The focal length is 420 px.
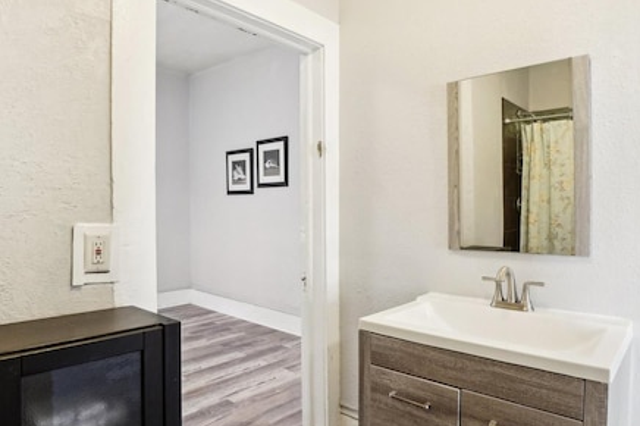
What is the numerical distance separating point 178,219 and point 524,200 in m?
4.46

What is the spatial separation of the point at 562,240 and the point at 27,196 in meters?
1.68

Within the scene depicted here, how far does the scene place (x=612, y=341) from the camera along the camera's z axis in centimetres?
115

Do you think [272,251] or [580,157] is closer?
[580,157]

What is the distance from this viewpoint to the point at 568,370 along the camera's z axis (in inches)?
39.7

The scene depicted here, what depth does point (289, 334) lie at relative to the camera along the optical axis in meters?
4.06

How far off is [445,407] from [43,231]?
1267 millimetres

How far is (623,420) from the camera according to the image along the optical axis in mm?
1257

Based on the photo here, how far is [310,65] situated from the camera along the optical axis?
2117 millimetres

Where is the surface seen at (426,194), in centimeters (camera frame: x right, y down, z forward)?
(47, -8, 182)

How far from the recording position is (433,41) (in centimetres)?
179

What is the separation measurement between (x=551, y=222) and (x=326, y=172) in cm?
105

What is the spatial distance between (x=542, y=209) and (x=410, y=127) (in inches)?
26.8

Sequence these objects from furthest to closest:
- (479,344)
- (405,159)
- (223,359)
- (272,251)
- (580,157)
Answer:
(272,251)
(223,359)
(405,159)
(580,157)
(479,344)

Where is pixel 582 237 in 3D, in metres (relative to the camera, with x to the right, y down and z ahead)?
(0.92, 0.08, 1.39)

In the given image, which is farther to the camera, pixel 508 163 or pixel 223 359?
pixel 223 359

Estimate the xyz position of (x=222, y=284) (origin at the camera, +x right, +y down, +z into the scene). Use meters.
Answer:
(-1.07, 0.80, 4.87)

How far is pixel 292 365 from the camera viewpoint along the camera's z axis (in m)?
3.29

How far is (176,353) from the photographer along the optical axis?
113cm

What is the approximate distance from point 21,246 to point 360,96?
4.77 ft

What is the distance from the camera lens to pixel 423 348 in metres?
1.29

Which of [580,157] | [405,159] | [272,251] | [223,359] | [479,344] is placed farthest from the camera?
[272,251]

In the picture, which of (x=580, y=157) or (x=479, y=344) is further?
(x=580, y=157)
